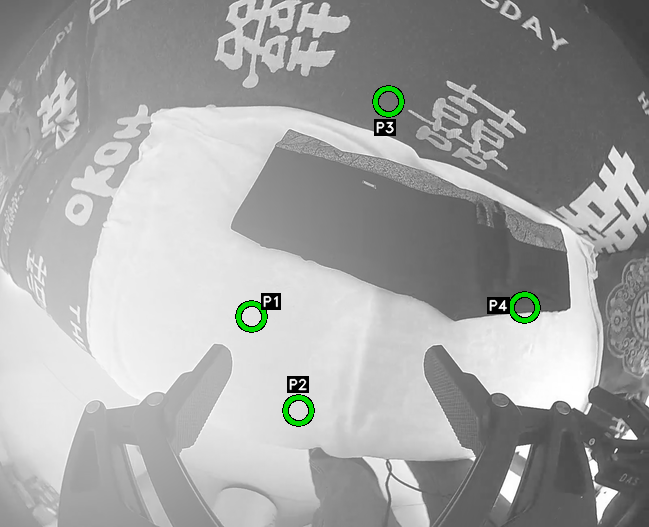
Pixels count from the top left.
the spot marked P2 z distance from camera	29 centimetres
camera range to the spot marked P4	32 centimetres
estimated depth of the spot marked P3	31 centimetres
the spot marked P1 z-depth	29 centimetres
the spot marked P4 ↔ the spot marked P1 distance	42 centimetres
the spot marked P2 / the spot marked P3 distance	46 centimetres
